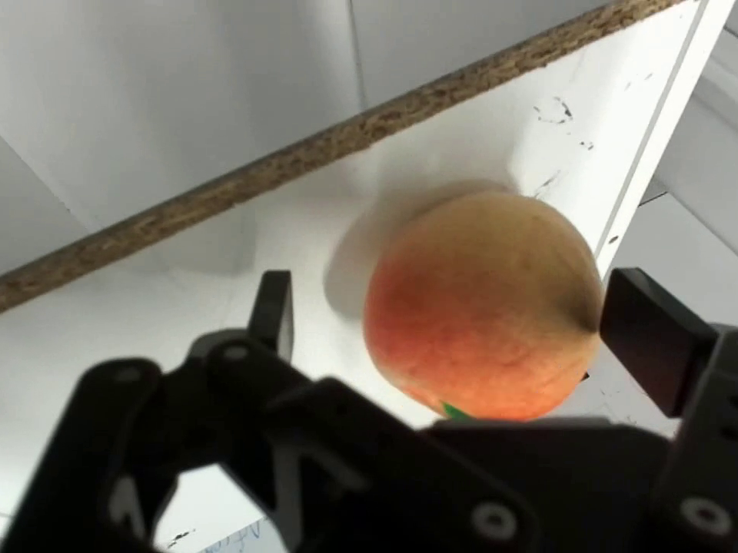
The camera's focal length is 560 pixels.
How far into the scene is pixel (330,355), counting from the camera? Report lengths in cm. 22.8
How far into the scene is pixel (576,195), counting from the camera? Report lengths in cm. 22.3
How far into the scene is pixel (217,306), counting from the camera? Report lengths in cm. 17.3
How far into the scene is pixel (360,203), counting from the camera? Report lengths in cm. 16.8
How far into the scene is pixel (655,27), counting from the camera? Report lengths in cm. 16.8
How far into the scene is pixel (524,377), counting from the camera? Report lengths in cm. 15.7
